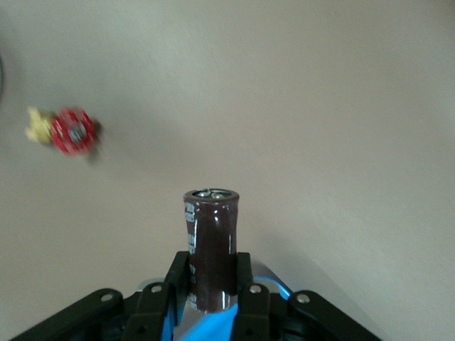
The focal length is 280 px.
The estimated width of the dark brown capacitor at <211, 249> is 2.5 centimeters.
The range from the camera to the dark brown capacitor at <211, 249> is 14.0 centimeters.
